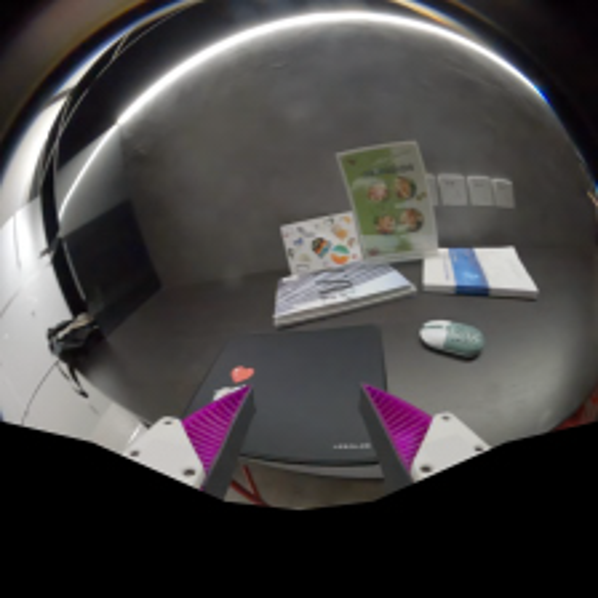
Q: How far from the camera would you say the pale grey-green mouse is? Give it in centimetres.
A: 27.7
